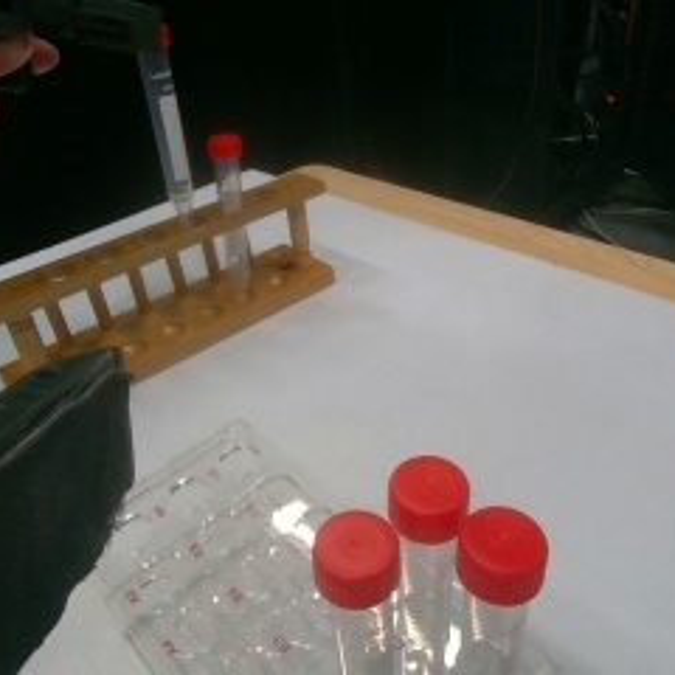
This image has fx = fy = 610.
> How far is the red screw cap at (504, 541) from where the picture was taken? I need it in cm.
The red screw cap at (504, 541) sits about 14.2 cm away.
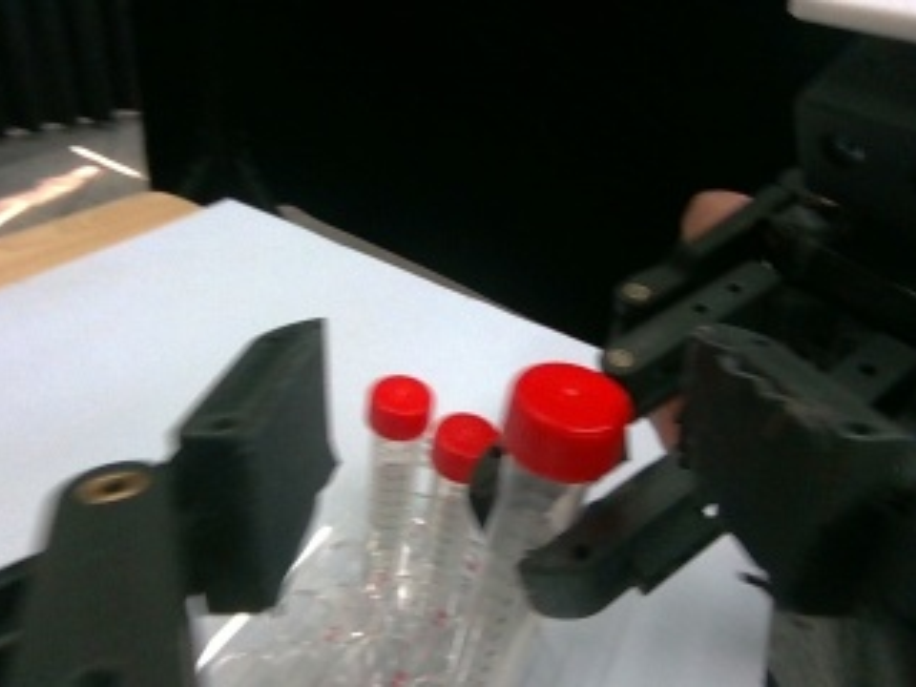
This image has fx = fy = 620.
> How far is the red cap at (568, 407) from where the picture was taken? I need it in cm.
The red cap at (568, 407) sits about 10.3 cm away.
